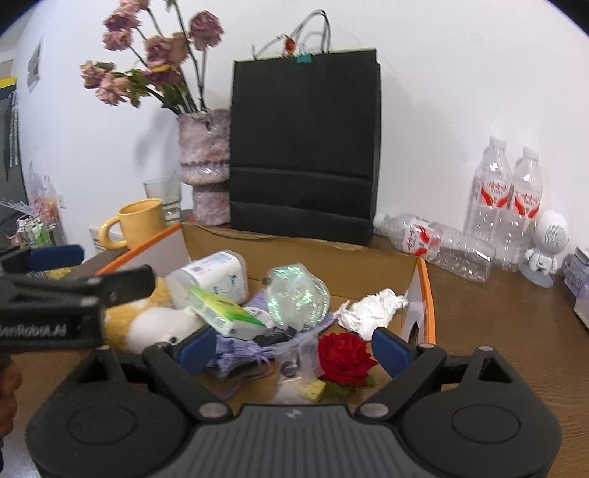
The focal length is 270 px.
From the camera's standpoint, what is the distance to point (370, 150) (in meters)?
0.353

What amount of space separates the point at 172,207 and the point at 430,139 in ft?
1.736

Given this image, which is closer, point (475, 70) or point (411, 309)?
point (411, 309)

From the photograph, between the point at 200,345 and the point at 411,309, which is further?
the point at 411,309

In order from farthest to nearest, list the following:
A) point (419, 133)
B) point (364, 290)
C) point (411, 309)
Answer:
1. point (419, 133)
2. point (364, 290)
3. point (411, 309)

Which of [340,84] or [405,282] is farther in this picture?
[340,84]

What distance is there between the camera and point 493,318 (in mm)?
286

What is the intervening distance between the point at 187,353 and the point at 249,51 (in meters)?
0.595

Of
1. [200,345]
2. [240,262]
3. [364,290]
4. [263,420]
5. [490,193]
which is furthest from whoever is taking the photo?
[490,193]

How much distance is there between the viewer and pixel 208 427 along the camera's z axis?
48 millimetres

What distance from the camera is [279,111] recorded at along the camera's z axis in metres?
0.387

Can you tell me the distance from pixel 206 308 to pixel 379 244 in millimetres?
341

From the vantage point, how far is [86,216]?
40.19 inches

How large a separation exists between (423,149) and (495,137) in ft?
0.454

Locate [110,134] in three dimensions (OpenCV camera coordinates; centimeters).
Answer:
(-64.5, -46.0, 71.7)

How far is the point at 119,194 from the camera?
2.705 ft

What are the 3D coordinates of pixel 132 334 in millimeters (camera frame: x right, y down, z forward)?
(-148, 63, 211)

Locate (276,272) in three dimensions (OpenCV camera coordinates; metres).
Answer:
(-0.018, 0.007, 0.260)

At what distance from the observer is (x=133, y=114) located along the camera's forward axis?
25.27 inches

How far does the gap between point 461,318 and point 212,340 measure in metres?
0.301

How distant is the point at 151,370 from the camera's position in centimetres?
7.3

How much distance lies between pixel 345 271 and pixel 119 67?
3.040 feet

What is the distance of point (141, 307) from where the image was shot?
0.753 feet
